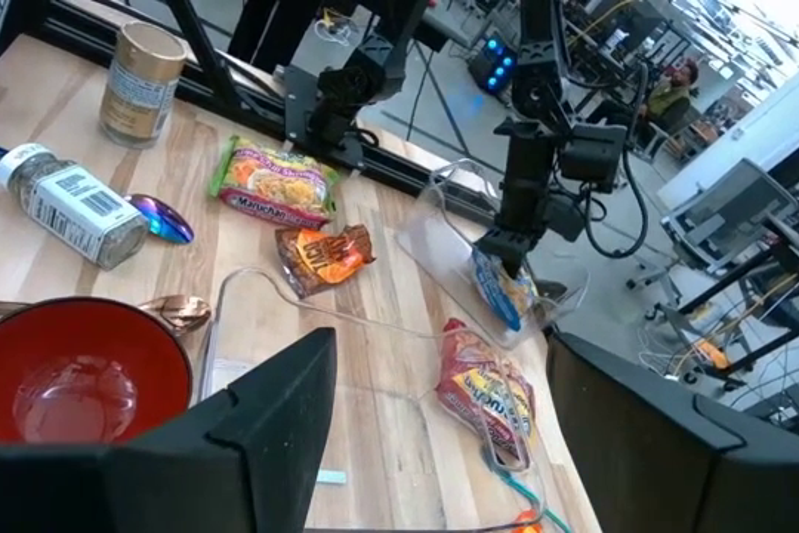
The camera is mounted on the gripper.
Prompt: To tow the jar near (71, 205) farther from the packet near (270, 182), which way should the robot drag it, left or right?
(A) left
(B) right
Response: (A)

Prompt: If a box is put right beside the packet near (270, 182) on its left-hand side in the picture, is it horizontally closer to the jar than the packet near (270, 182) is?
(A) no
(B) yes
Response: (B)

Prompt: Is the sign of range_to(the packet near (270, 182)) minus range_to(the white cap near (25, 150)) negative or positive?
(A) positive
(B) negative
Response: (A)

